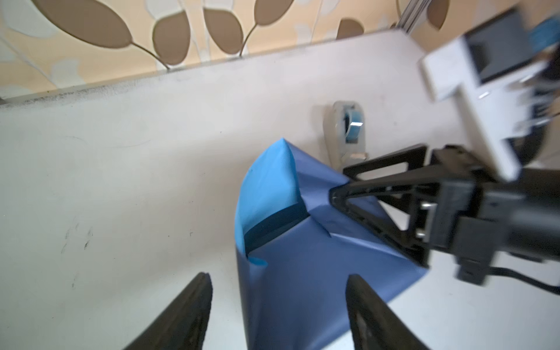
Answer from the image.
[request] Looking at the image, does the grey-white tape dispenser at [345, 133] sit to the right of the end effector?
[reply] yes
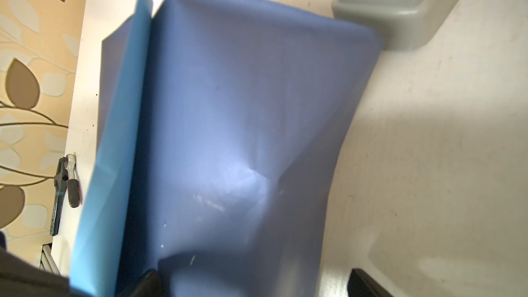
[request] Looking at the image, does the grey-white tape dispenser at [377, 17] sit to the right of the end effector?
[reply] yes
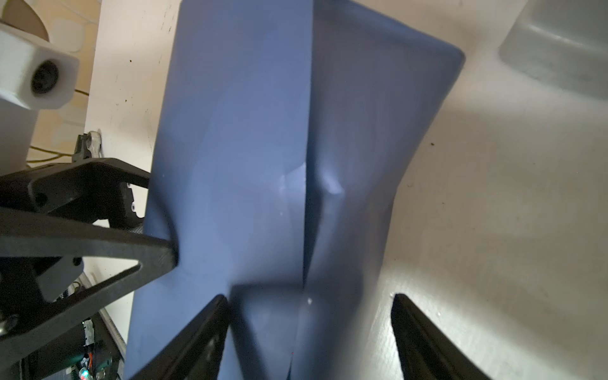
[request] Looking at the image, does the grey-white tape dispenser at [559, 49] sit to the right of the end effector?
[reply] yes
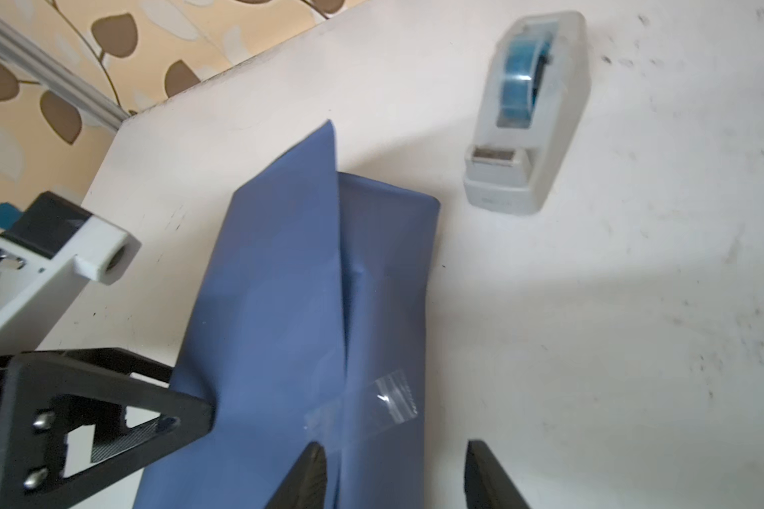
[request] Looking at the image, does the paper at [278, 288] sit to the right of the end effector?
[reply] no
